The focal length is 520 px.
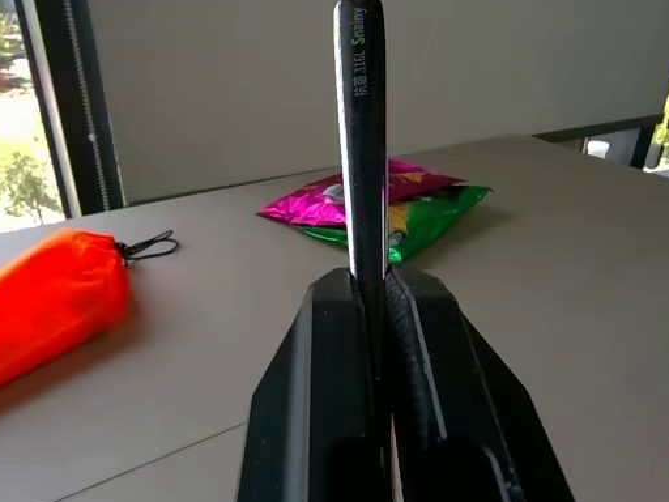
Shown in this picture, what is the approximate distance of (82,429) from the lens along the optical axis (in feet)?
1.037

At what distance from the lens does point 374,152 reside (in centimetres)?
9.5

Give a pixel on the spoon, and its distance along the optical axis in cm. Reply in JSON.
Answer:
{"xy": [361, 157], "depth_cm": 9.4}

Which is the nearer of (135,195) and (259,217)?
(259,217)

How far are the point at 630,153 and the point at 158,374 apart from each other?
4.470 ft

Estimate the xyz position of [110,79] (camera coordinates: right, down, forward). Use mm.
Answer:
(-337, -259, 764)

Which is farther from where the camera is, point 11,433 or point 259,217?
point 259,217

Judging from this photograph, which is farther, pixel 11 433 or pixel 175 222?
pixel 175 222

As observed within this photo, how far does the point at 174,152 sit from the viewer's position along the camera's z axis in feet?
2.690

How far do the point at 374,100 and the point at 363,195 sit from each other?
0.019 meters

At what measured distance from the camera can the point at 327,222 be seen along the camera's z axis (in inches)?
21.68

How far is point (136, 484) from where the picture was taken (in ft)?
0.927

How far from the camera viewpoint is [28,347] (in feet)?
1.165

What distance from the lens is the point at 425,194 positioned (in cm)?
59.5

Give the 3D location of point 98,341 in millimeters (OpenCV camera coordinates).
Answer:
(-185, 71, 399)

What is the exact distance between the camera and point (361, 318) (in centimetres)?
7.4

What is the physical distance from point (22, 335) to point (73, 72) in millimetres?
531

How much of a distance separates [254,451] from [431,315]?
0.030 m
